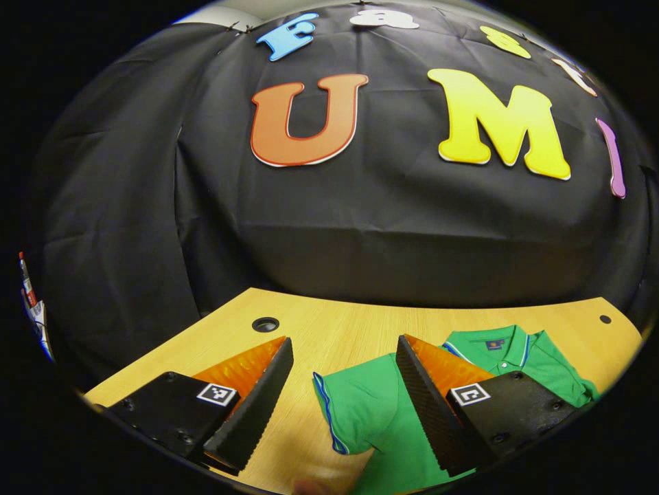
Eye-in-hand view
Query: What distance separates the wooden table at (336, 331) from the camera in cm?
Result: Estimated at 33.5 cm.
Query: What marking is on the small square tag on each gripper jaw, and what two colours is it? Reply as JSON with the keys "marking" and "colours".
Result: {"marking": "square fiducial-style marker", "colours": ["black", "white"]}
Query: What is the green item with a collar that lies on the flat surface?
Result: It is a short-sleeved polo shirt.
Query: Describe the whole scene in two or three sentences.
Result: A gripper with two dark jaws reaches over a light wooden table where a green garment is laid out. Behind the table hangs a black cloth decorated with large colourful letters. The view is a wide fisheye shot with dark, curved edges.
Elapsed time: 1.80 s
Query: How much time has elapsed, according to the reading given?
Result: The elapsed time is 1.80 s.
